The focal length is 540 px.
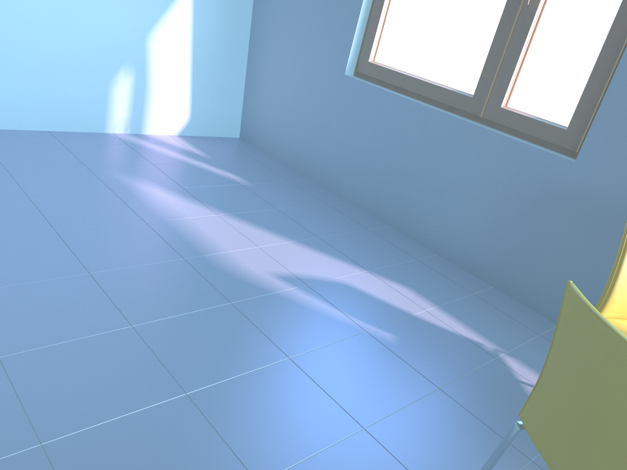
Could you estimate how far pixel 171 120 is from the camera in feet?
12.2

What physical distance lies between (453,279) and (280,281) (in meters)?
0.94

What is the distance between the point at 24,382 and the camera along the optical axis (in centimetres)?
145

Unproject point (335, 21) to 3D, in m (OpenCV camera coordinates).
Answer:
(0.14, -1.30, 3.30)

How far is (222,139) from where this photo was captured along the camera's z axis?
399 centimetres

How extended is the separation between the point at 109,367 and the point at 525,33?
227 cm

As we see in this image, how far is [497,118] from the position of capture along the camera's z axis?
2.67 metres

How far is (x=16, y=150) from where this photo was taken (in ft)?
9.44

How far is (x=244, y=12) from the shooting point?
3.82 m

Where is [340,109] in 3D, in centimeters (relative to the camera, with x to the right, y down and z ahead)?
(17, -77, 335)

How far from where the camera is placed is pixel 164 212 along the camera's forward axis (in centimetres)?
262

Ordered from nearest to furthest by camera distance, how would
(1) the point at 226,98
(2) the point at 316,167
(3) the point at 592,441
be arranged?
(3) the point at 592,441 < (2) the point at 316,167 < (1) the point at 226,98

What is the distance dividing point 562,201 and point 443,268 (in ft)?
2.16

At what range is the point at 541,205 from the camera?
251 centimetres

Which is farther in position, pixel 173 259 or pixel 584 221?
pixel 584 221

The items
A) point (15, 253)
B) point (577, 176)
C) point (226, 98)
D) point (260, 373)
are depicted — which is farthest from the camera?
point (226, 98)

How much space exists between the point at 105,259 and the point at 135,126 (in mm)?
1733

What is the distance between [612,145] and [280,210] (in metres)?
1.62

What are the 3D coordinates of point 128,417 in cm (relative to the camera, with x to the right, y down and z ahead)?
(-48, 48, 142)

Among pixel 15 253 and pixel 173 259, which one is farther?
pixel 173 259

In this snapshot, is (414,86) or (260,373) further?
(414,86)

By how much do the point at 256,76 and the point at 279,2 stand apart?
0.53 meters

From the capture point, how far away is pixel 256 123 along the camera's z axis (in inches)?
156
